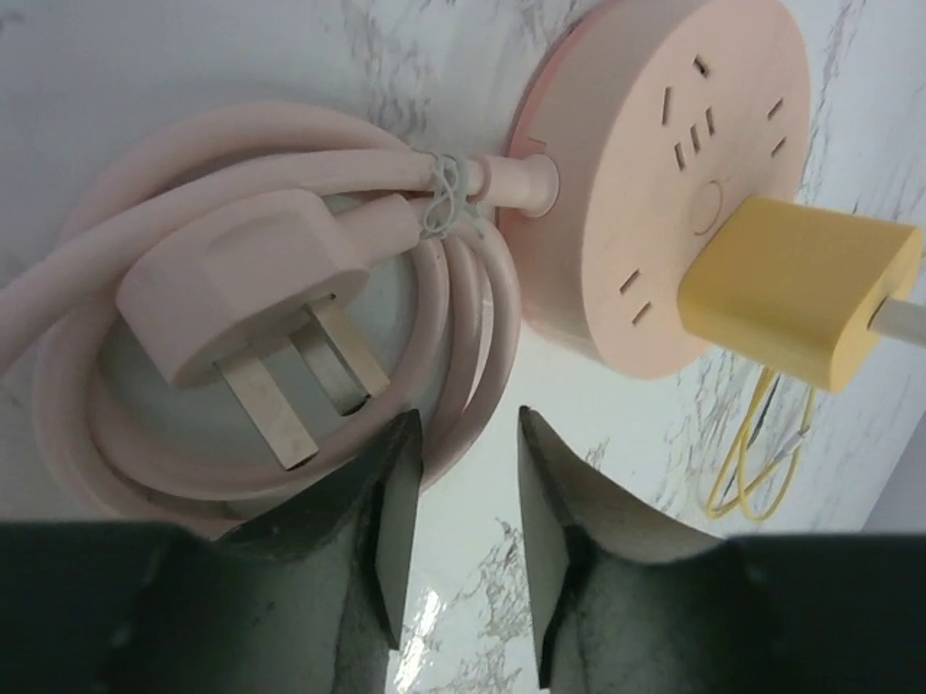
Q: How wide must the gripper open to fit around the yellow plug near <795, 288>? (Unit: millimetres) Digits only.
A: 41
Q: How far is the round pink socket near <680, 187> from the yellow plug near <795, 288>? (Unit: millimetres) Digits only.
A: 35
